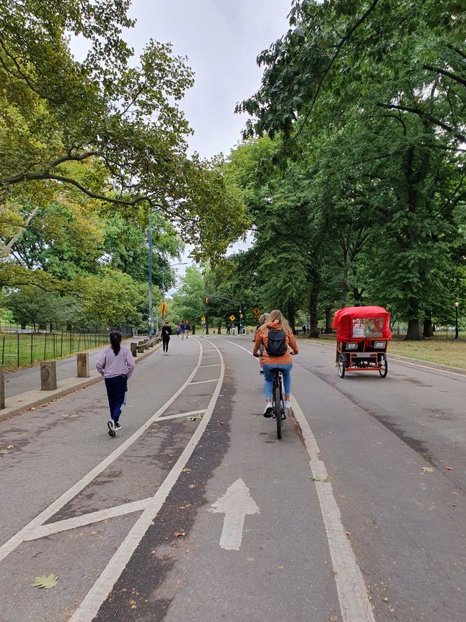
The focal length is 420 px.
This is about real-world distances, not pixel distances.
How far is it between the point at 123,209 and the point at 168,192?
3.21 metres

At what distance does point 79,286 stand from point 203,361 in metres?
6.67

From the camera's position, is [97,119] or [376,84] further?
[97,119]

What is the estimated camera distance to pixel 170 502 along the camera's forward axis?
4145 millimetres

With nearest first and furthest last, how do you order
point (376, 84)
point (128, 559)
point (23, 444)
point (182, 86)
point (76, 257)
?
point (128, 559) < point (23, 444) < point (376, 84) < point (182, 86) < point (76, 257)

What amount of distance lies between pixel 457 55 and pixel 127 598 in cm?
2489

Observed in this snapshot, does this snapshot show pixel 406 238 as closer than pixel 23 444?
No

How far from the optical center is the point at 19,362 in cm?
1833

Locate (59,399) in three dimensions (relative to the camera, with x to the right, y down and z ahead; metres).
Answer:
(-4.36, 2.22, 10.50)

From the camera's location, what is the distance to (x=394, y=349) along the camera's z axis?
24.5m

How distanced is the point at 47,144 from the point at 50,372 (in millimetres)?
7545

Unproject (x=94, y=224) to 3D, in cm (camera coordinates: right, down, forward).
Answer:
(-828, -516, 2505)

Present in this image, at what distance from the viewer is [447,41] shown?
18.0m

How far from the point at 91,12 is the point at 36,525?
504 inches

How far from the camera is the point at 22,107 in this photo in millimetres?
13258

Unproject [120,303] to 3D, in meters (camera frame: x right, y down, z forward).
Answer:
(-5.46, -0.35, 20.31)

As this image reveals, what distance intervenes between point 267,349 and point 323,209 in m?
26.1

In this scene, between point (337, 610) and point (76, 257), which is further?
point (76, 257)

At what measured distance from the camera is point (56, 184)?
17484 mm

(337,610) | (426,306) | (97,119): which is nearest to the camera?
(337,610)

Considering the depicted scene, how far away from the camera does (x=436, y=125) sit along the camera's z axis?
2519cm

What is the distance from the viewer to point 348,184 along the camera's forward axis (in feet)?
98.9

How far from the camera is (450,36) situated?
657cm
